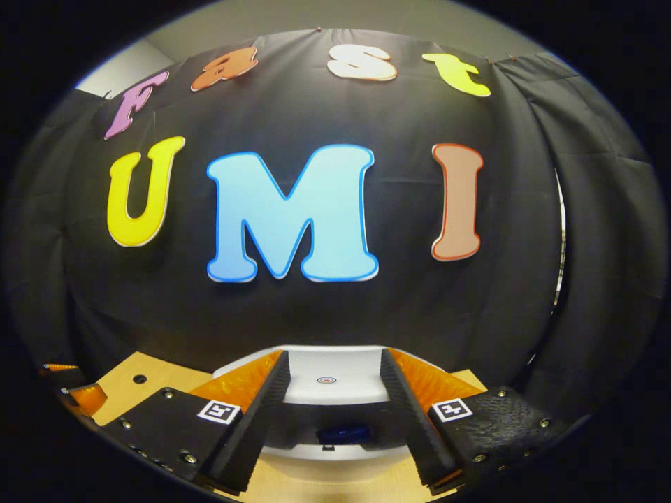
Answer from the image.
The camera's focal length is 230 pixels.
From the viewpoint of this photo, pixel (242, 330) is 445 millimetres away.
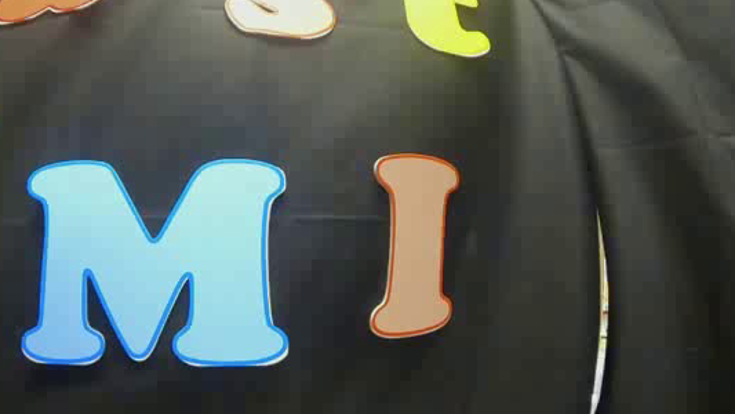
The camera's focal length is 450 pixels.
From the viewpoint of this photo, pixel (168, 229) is 495 millimetres away.
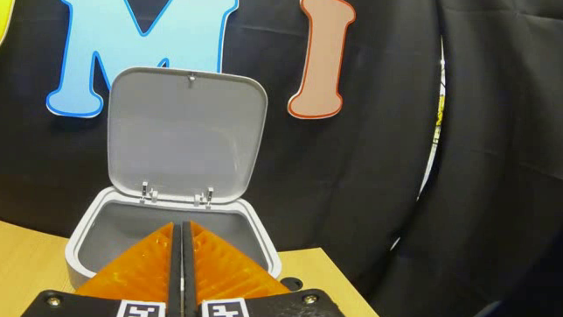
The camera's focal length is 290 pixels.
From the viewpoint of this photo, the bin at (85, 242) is 220 millimetres away.
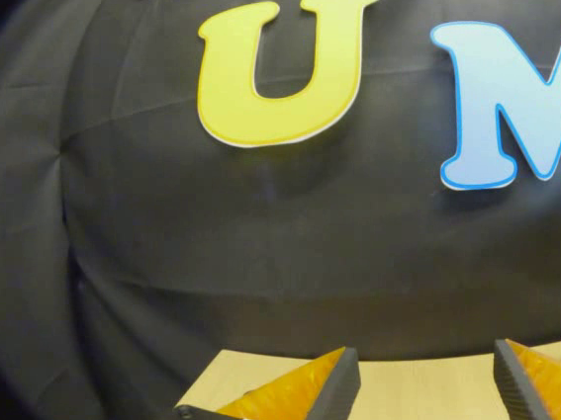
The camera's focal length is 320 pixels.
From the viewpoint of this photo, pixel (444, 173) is 405 millimetres away.
